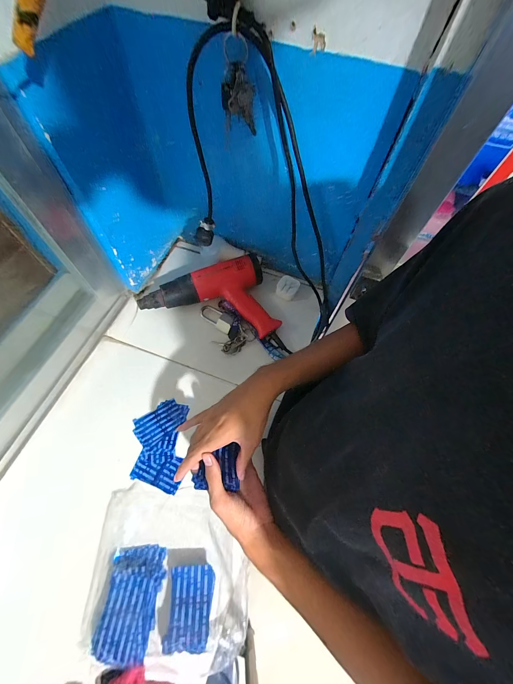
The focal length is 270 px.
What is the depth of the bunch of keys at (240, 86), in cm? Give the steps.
Endpoints: (225, 34), (231, 131)
True size ≈ 13.3 cm
Size in pixels = sqrt((231 - 225)^2 + (131 - 34)^2) = 97 px
Depth = focal length * true size / size in pixels = 270 * 13.3 / 97 = 37.0 cm
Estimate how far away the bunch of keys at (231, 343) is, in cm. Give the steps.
Endpoints: (221, 351), (252, 327)
True size ≈ 8.3 cm
Size in pixels = sqrt((252 - 221)^2 + (351 - 327)^2) = 39 px
Depth = focal length * true size / size in pixels = 270 * 8.3 / 39 = 57.5 cm
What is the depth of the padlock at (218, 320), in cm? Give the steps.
Endpoints: (202, 307), (230, 328)
True size ≈ 7.7 cm
Size in pixels = sqrt((230 - 202)^2 + (328 - 307)^2) = 35 px
Depth = focal length * true size / size in pixels = 270 * 7.7 / 35 = 59.4 cm
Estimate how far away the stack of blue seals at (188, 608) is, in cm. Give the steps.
Endpoints: (193, 564), (183, 652)
True size ≈ 12.4 cm
Size in pixels = sqrt((193 - 183)^2 + (652 - 564)^2) = 89 px
Depth = focal length * true size / size in pixels = 270 * 12.4 / 89 = 37.6 cm
